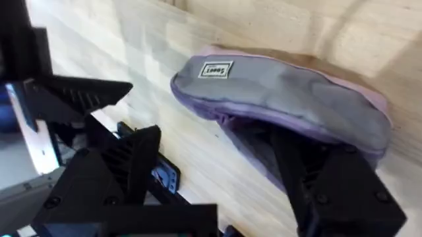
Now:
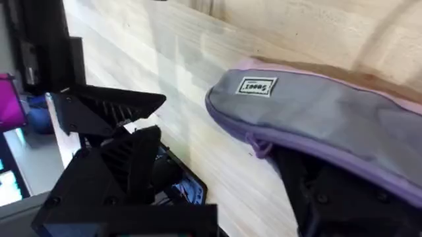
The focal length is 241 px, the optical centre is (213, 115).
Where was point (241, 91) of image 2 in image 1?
[202, 75]
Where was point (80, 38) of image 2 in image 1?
[45, 28]
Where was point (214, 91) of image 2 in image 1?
[179, 76]
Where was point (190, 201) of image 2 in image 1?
[165, 185]
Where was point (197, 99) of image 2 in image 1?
[165, 86]
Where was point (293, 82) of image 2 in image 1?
[245, 65]
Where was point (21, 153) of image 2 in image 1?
out of view
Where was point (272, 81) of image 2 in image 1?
[229, 64]
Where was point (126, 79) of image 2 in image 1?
[94, 69]
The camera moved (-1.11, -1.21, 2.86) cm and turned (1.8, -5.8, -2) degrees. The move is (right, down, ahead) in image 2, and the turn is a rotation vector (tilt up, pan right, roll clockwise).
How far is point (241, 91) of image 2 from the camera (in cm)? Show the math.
In image 1: (202, 75)
Lens distortion: small
With the camera's turn undone = (202, 75) rotated by (-1.8, 5.8, 2) degrees = (228, 83)
Parallax in x = 228 - 241 = -13 px
Pixels from centre = 228 - 213 = 15 px
Depth = (focal length · move right - pixels from centre · move ahead) / parallax = (241 · (-1.11) - 15 · 2.86) / (-13) = (-267.51 - 42.9) / (-13) = -310.41 / (-13) = 23.9 cm
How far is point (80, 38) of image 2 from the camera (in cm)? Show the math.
In image 1: (45, 28)
Lens distortion: small
With the camera's turn undone = (45, 28) rotated by (-1.8, 5.8, 2) degrees = (83, 36)
Parallax in x = 83 - 80 = 3 px, too small to triangulate
Depth by eye ≈ 26.2 cm
